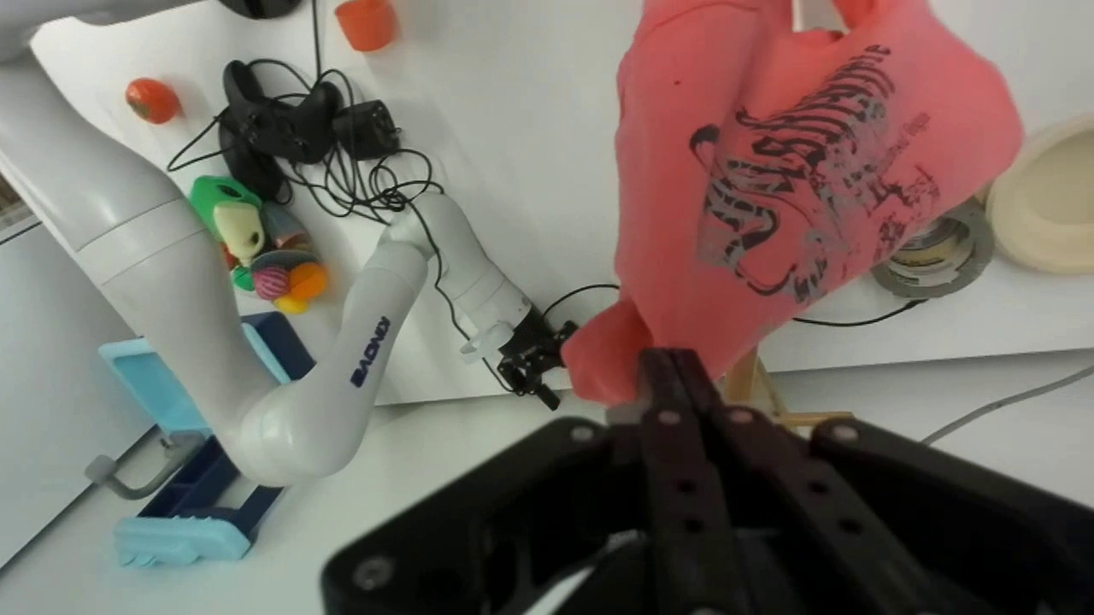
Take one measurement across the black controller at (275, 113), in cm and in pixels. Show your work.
Actual size: about 13.1 cm
Edges: (228, 102), (330, 127)
Apparent size = sqrt((330 - 228)^2 + (127 - 102)^2) = 105 px
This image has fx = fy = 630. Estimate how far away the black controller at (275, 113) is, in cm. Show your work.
Depth = focal length * actual size / apparent size = 630 * 13.1 / 105 = 78.6 cm
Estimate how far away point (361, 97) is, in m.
0.77
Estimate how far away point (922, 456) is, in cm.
11.2
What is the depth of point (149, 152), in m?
0.92
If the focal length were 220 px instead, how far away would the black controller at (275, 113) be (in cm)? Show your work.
Depth = focal length * actual size / apparent size = 220 * 13.1 / 105 = 27.4 cm
